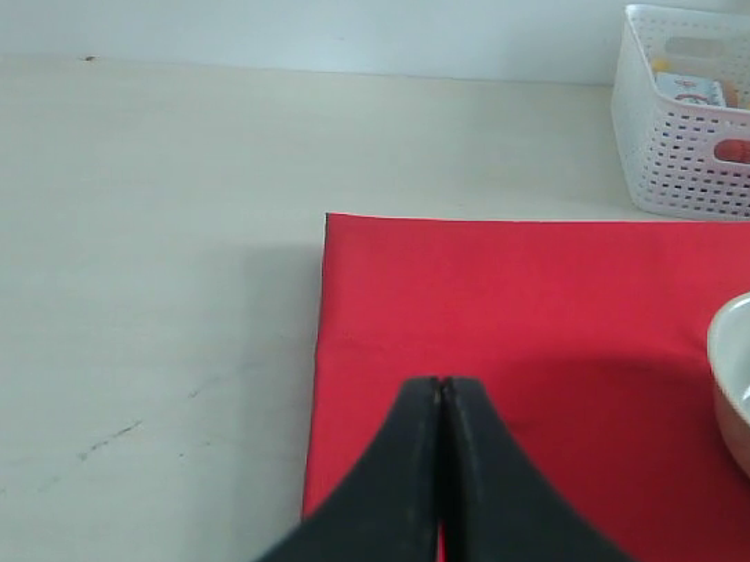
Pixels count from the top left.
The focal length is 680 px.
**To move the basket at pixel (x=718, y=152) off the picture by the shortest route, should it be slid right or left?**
Right

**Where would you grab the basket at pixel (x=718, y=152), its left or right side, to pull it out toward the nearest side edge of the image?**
Right

